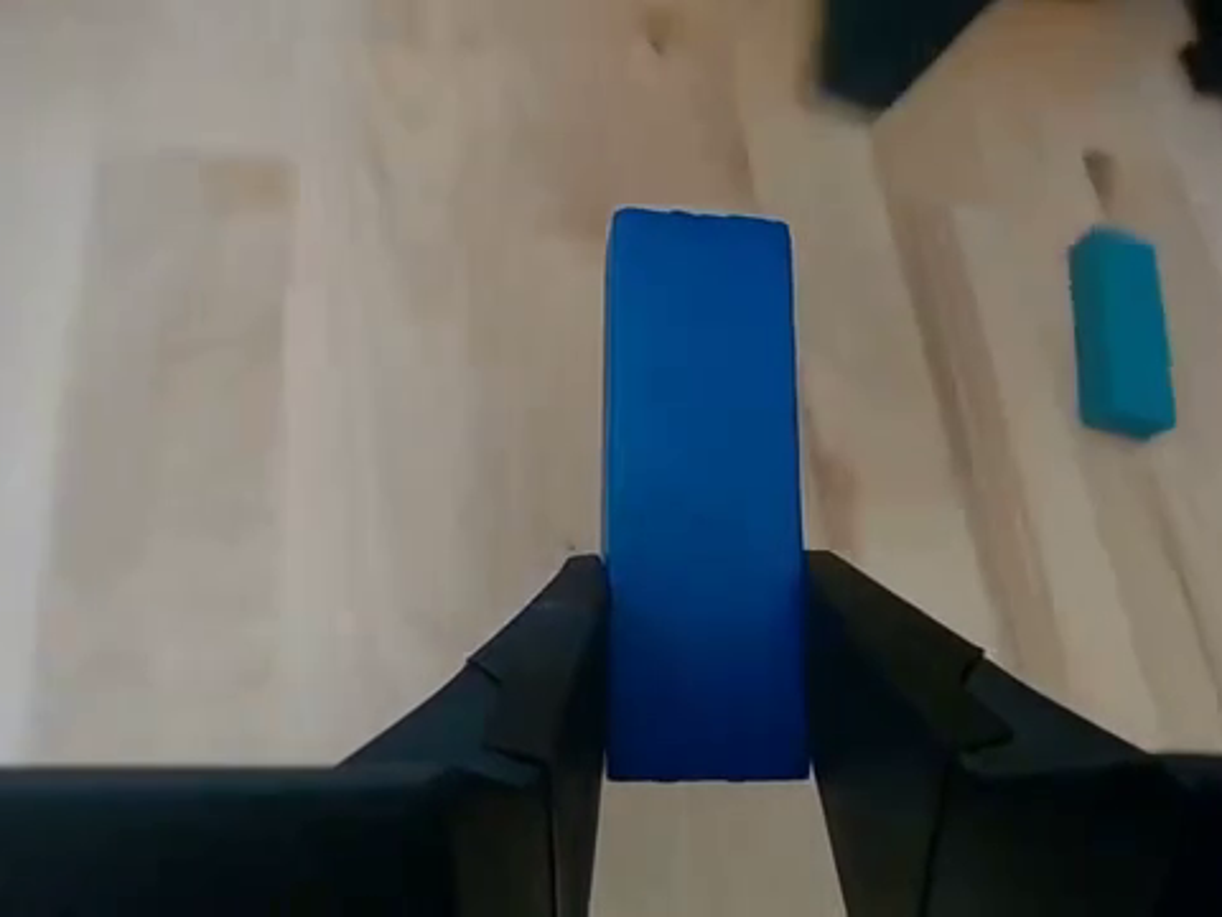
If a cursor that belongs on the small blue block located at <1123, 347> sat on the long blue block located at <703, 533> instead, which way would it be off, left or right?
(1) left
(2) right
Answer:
1
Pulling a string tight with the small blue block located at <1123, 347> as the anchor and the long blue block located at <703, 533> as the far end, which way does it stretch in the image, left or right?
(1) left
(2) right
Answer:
1
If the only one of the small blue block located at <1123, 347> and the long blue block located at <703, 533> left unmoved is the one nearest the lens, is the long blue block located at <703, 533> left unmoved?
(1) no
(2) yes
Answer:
2
